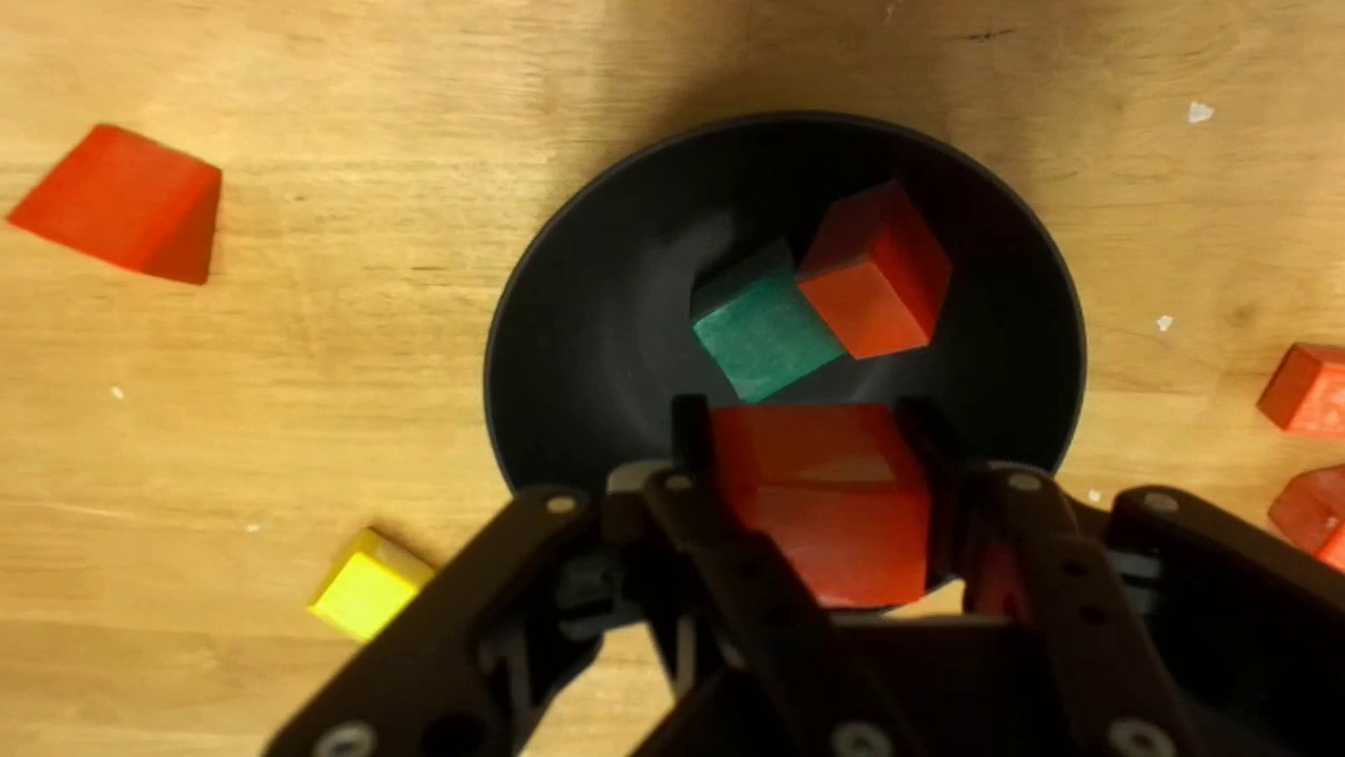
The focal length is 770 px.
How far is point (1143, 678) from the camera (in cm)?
7.6
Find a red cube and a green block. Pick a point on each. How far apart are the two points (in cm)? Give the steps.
Red cube: pixel (875, 269), depth ≈ 21.7 cm
Green block: pixel (759, 327), depth ≈ 24.7 cm
Difference in the image plane ≈ 3.3 cm
Depth difference = 24.7 - 21.7 = 3.0 cm
Total distance = sqrt(difference in the image plane^2 + depth difference^2) = sqrt(3.3^2 + 3.0^2) = 4.5 cm
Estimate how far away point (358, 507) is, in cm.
33.0
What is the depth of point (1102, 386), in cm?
28.7
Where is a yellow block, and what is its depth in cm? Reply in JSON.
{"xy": [375, 579], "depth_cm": 31.3}
